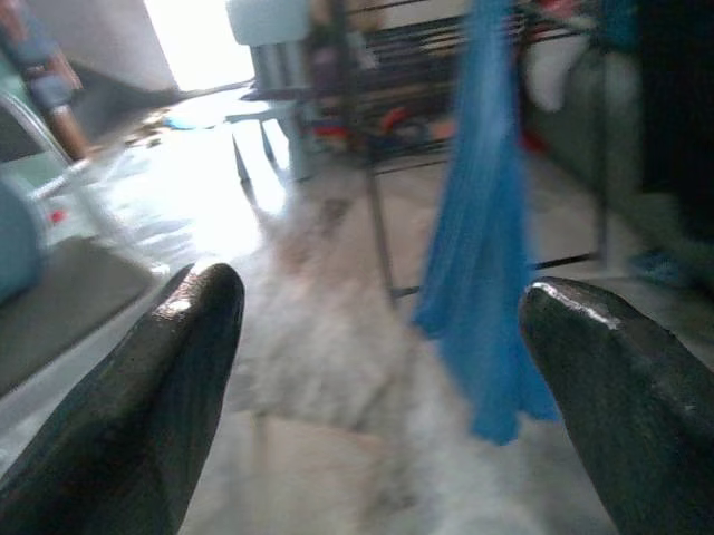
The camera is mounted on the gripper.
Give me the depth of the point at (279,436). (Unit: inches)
I'd estimate 34.7 in.

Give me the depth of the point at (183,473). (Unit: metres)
Maybe 0.069 m.

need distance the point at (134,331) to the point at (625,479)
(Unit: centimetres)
My estimate is 8.0 cm.

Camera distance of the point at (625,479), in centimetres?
6.9 cm from the camera.

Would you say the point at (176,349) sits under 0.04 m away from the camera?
no

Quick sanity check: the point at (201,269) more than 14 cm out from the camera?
no

